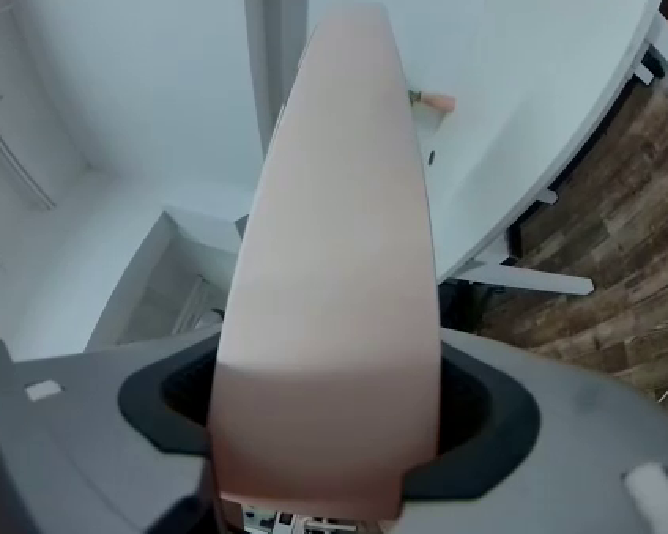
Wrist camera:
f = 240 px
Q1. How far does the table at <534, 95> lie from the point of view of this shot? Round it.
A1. 30 cm

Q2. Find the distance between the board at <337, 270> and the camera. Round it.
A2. 9 cm

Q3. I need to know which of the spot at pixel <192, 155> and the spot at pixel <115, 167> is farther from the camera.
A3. The spot at pixel <115, 167>

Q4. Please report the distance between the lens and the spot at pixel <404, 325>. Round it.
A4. 8 cm

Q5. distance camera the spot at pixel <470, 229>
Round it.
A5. 55 cm

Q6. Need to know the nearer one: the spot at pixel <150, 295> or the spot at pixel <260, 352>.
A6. The spot at pixel <260, 352>

